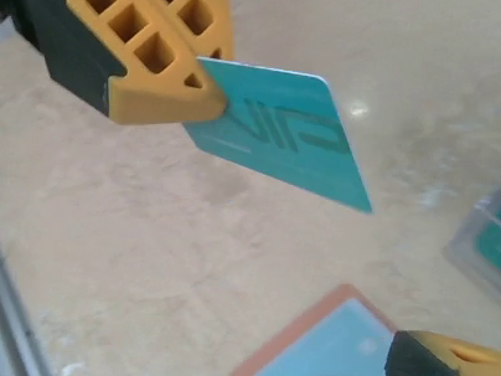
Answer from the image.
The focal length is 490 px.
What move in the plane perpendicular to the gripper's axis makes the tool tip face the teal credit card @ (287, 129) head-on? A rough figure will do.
Right: 3 cm; up: 2 cm.
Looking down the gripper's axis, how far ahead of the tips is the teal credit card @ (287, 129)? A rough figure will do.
7 cm.
